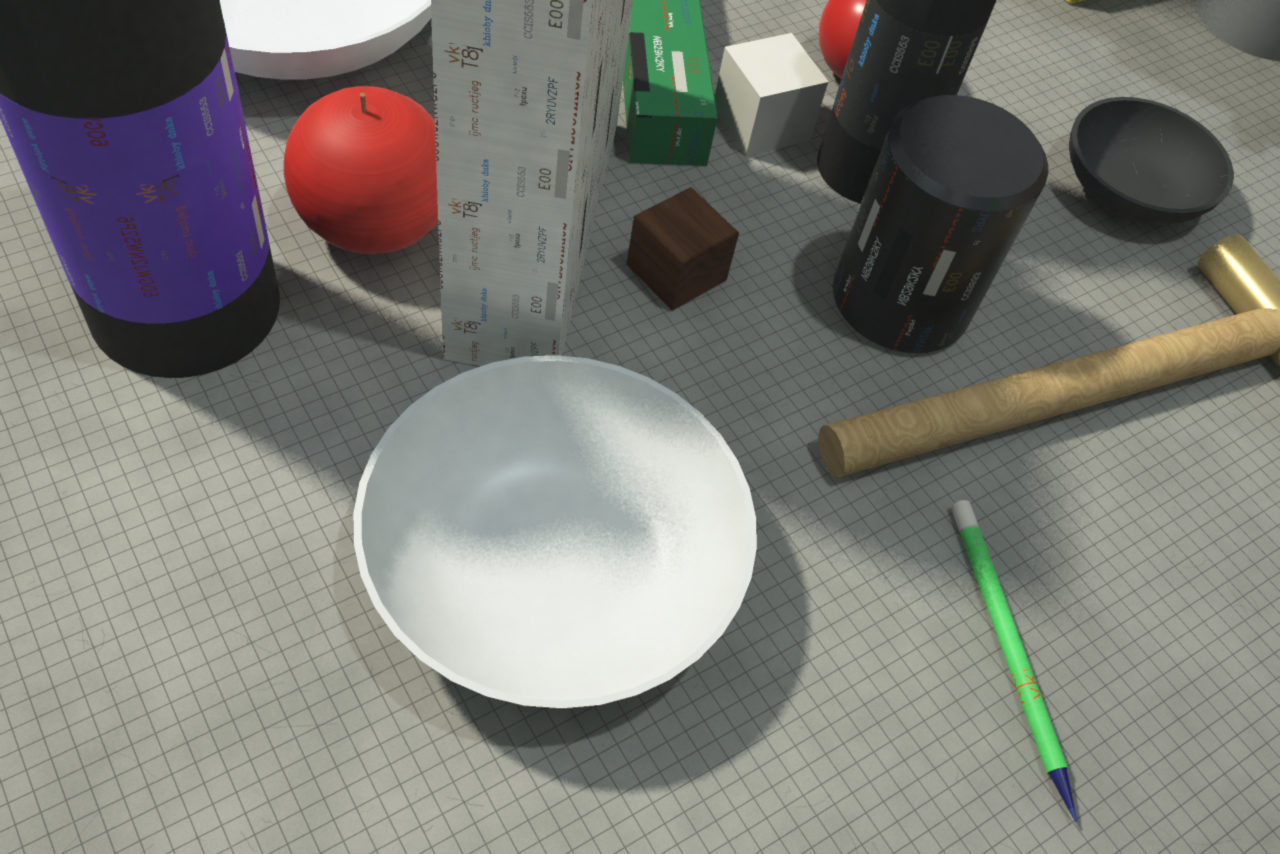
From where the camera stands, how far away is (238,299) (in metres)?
0.53

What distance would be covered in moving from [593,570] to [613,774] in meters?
0.09

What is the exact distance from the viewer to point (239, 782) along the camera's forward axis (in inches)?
17.83

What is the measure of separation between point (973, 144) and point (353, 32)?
365mm

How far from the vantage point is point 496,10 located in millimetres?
406

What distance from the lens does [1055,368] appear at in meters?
0.58

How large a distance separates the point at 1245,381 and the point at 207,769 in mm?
533

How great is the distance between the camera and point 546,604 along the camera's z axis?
1.654 ft

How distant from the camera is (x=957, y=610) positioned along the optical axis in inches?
20.86

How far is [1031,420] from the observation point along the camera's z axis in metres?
0.58

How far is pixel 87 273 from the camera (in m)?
0.50

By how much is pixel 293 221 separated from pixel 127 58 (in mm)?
204

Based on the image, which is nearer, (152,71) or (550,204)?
(152,71)

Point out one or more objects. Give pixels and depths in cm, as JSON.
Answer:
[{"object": "block", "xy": [681, 248], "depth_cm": 58.1}, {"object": "cube", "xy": [769, 93], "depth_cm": 64.5}]

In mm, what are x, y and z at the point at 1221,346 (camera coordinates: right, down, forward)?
(294, -41, 605)

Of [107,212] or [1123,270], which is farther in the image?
[1123,270]

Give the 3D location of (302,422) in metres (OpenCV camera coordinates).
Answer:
(-0.154, -0.002, 0.545)

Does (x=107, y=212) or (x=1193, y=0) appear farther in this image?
(x=1193, y=0)
